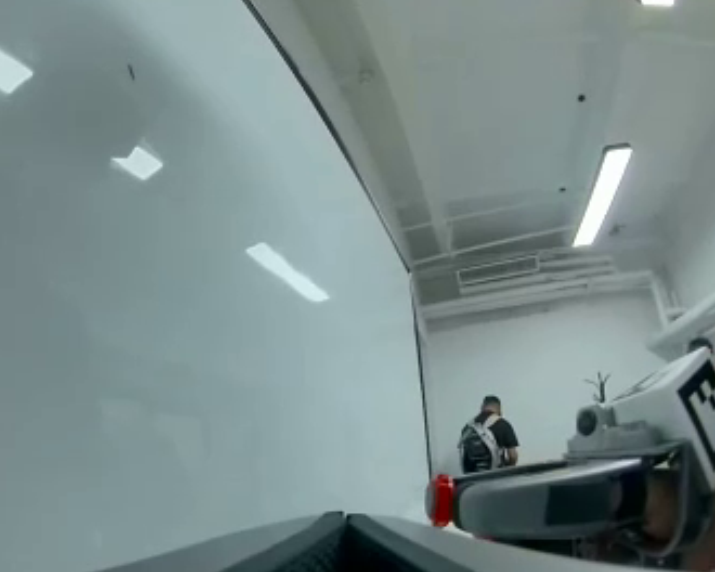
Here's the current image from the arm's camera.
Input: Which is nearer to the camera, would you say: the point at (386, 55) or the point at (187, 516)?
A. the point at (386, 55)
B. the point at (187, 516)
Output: B.
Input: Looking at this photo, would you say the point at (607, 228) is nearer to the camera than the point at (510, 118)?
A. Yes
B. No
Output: B.
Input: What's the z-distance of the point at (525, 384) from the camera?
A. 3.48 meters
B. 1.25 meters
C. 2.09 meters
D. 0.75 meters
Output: A.
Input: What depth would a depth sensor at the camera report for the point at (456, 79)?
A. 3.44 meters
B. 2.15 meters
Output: B.
